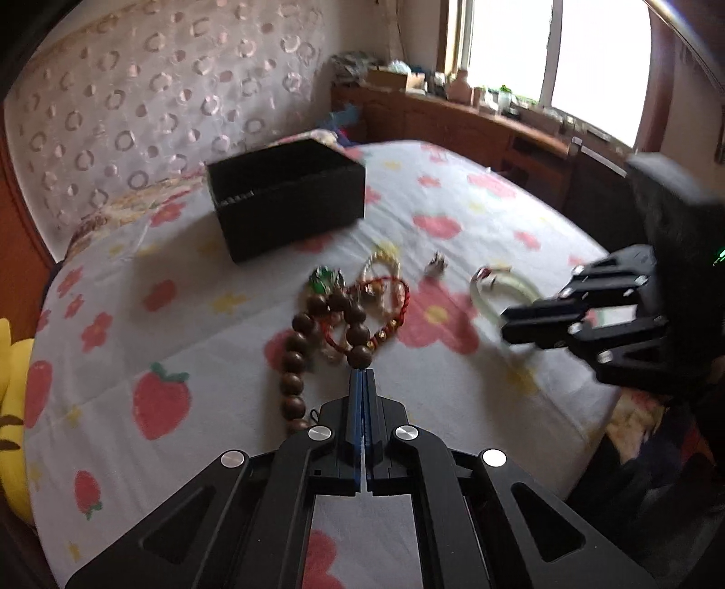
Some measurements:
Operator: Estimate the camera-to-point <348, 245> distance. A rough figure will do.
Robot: 233 millimetres
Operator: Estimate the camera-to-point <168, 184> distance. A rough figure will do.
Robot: 969 millimetres
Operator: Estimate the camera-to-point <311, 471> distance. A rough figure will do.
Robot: 64 millimetres
